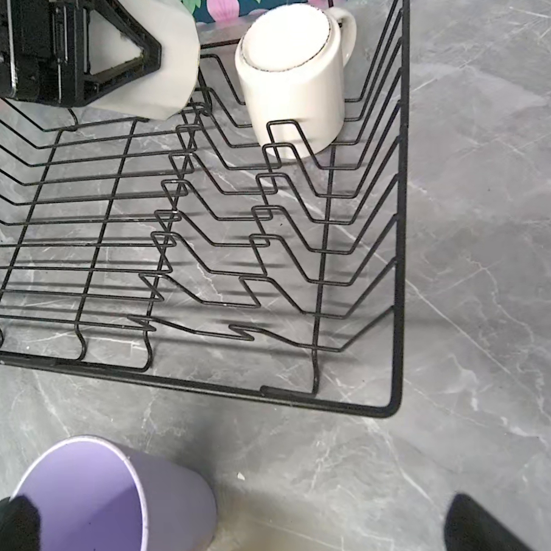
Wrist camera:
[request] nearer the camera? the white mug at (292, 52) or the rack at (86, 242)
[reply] The white mug.
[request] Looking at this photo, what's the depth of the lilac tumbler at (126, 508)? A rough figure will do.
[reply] 0.30 meters.
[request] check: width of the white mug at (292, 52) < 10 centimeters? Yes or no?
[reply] Yes.
